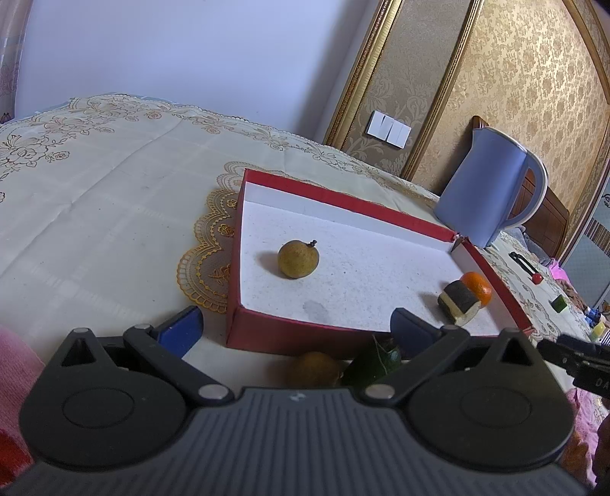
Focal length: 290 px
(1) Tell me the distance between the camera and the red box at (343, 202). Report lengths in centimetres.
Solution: 30.9 centimeters
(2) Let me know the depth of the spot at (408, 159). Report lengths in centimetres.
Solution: 99.6 centimeters
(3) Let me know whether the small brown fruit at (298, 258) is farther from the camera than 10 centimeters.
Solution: yes
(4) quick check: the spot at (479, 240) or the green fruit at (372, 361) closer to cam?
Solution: the green fruit at (372, 361)
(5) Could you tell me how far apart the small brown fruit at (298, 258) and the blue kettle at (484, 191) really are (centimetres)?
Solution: 44.7 centimeters
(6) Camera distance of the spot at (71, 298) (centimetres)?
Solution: 12.1 centimeters
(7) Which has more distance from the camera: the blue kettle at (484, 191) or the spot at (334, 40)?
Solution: the spot at (334, 40)
